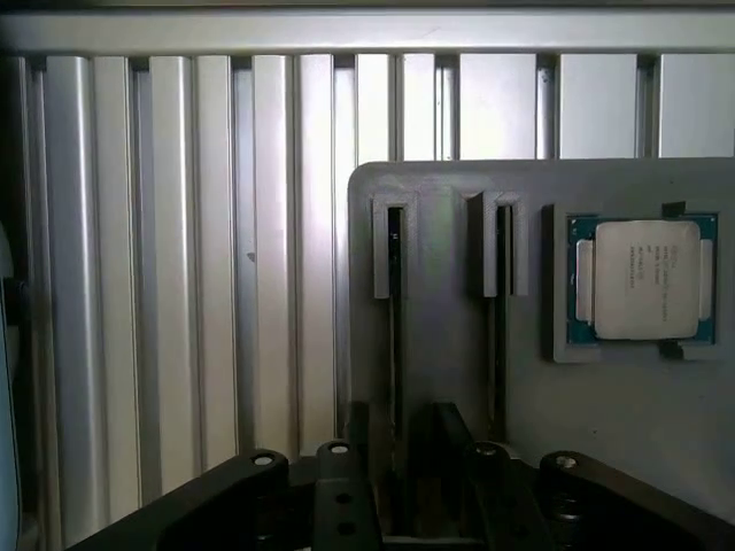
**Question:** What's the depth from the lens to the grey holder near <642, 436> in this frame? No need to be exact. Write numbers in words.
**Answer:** seven inches

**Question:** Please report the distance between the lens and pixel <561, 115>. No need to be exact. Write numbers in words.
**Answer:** seven inches

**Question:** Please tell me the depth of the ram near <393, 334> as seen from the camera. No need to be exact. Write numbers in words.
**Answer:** seven inches

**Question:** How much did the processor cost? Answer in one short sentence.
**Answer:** I can't tell the processor's price from the photo.

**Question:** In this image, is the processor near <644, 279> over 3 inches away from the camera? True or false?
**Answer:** true

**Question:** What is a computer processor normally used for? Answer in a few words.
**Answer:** Running a computer's instructions

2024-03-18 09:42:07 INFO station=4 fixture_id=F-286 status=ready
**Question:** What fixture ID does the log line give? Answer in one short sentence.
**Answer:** The log line gives the fixture ID as F-286.

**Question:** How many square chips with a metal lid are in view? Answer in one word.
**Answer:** One

